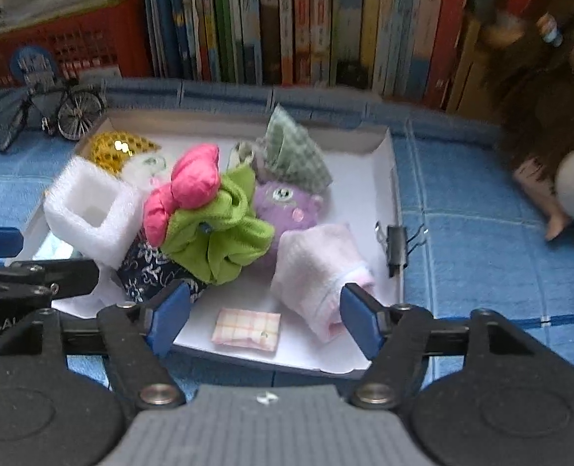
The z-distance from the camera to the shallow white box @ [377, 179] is 13 inches.
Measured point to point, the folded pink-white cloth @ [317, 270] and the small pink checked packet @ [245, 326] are 3 inches apart.
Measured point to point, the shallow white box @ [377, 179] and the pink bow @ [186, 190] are 7 inches apart.
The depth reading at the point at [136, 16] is 13 inches.
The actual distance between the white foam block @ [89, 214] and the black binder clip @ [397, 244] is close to 8 inches.
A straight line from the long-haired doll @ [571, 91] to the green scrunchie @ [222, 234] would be 14 inches long.
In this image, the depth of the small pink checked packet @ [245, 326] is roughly 10 inches.
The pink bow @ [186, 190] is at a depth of 8 inches.
